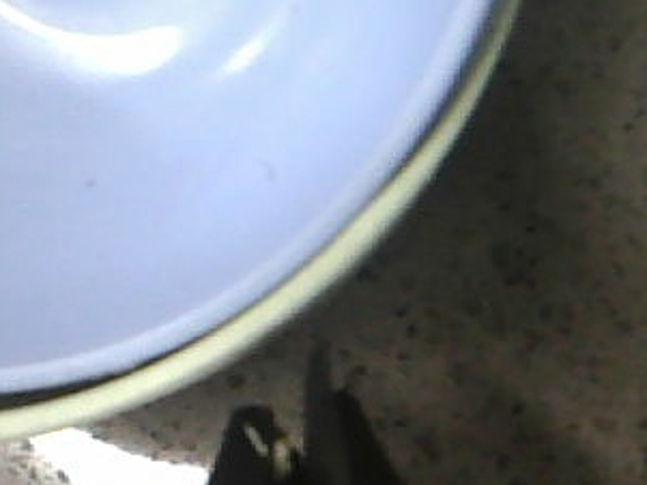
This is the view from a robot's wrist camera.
Relative to the camera, the spot at column 76, row 69 sits at a depth of 15.7 centimeters.
As the crow flies, the spot at column 306, row 181 to the spot at column 76, row 129 is 4.9 centimeters.
The camera's distance to the spot at column 76, row 129 comes out to 15.1 centimeters.
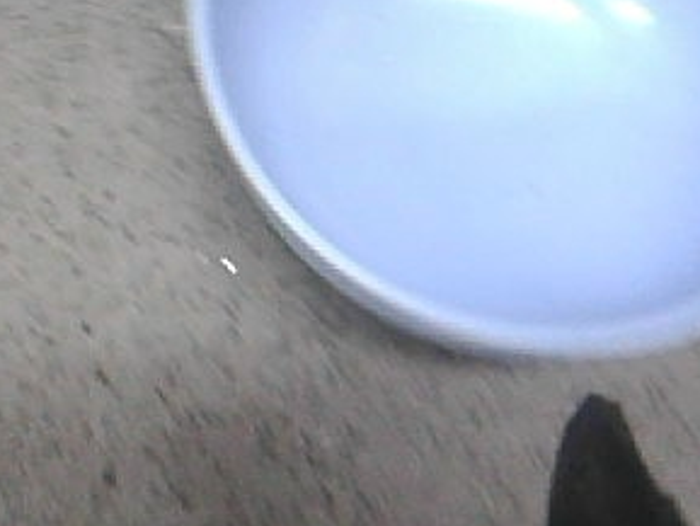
Relative to the camera, the spot at column 44, row 364 sits at a depth of 25.7 centimeters.
As the crow flies, the spot at column 660, row 481 to the spot at column 173, row 119 is 13.8 centimeters.
The camera's distance to the spot at column 417, row 229 comes out to 27.3 centimeters.
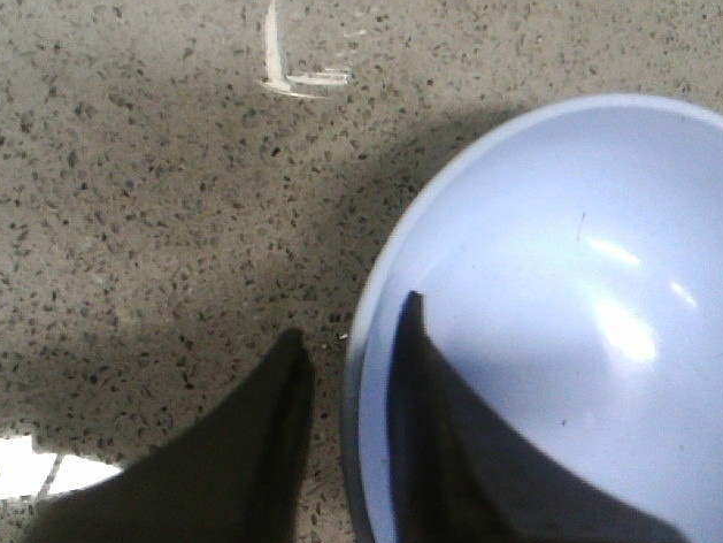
Relative to the camera, the spot at column 448, row 24 sits at a depth of 17.2 centimeters.
As the crow flies, the spot at column 415, row 442 to the spot at column 215, row 79 is 11.6 centimeters.
The camera's distance to the spot at column 633, row 249 comes out to 15.3 centimeters.
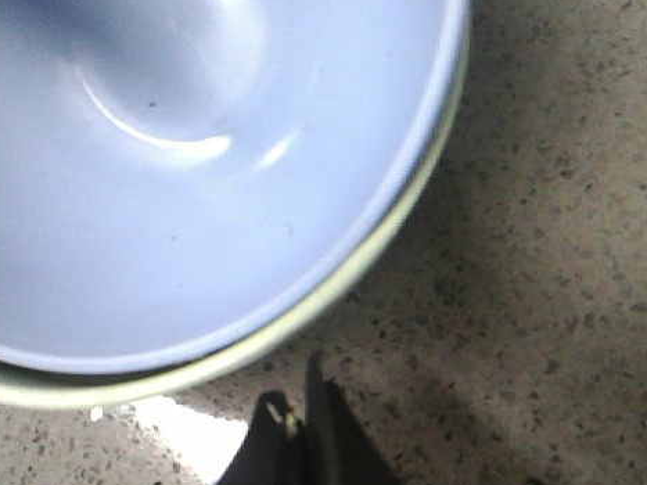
Relative to the camera, the spot at column 293, row 345 sits at a depth of 15.4 centimeters.
As the crow flies, the spot at column 293, row 345 to the spot at column 456, row 480 is 4.5 centimeters.
The camera's distance to the spot at column 355, row 4 comes out to 13.9 centimeters.
